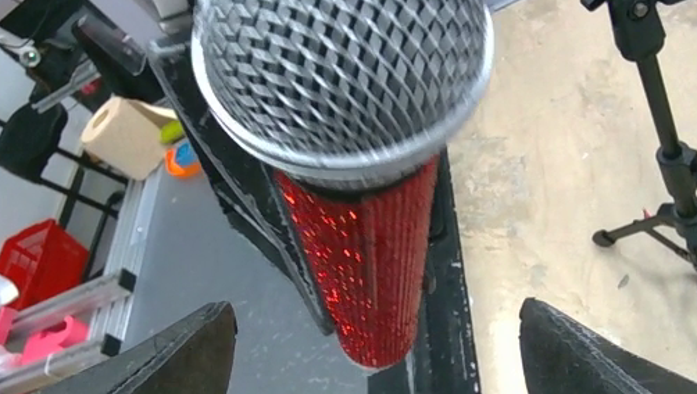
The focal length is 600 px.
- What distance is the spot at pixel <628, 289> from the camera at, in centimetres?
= 49.2
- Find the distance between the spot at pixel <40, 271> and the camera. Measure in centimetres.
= 241.3
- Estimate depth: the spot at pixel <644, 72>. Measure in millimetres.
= 307
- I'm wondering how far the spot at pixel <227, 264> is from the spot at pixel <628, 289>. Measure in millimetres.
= 505
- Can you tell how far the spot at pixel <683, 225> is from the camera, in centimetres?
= 39.9
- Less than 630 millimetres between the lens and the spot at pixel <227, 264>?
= no
